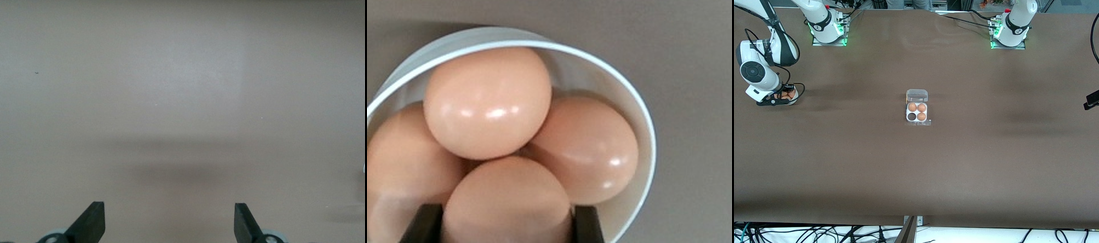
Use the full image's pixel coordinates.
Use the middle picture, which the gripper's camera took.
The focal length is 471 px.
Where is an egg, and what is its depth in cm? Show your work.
Pixel: (506, 234)
Edges: (442, 236), (571, 236)
Span in pixels = 571 - 442 = 129 px
Real span: about 3.8 cm
Distance = focal length * real span / span in pixels = 471 * 3.8 / 129 = 13.9 cm
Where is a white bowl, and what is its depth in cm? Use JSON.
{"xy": [636, 120], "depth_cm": 17.2}
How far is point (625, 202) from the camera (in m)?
0.186
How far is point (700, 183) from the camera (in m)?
0.262
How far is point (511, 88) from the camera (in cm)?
15.1
